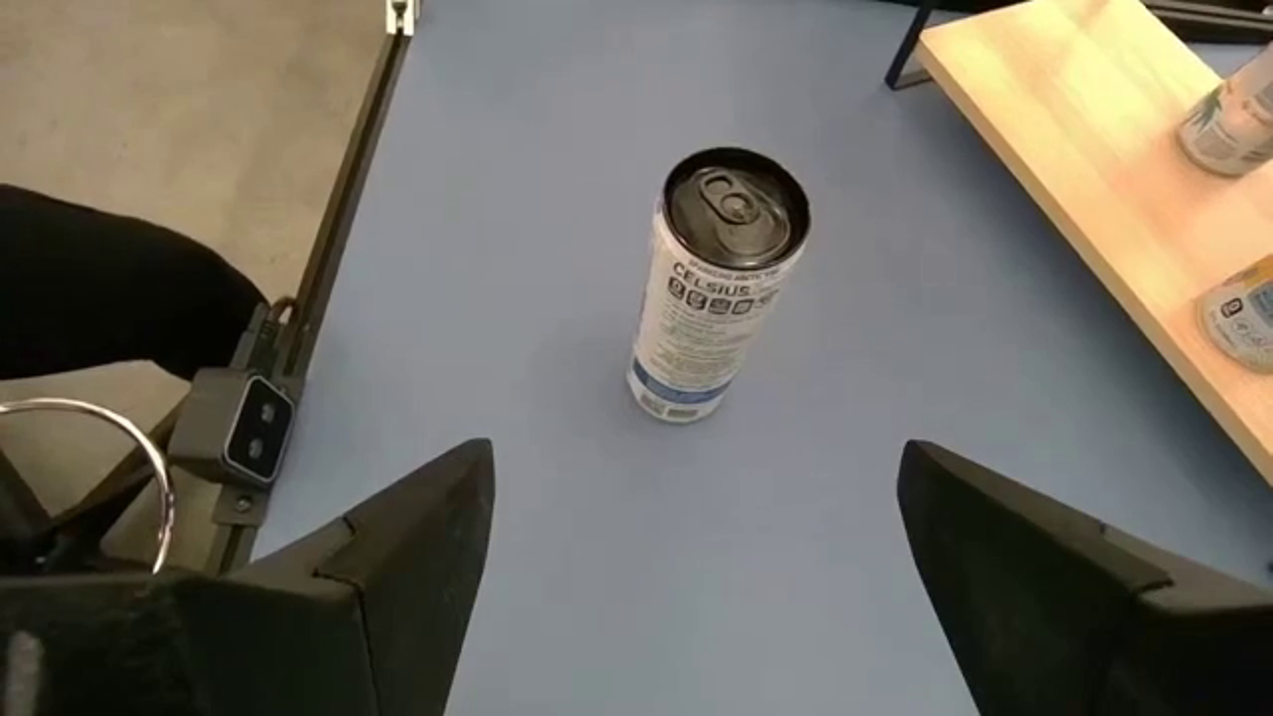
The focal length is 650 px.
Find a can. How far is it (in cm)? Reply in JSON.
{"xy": [730, 215], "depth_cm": 22.9}
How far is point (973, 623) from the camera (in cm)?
8.5
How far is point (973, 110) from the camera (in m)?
0.42
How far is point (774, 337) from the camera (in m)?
0.38
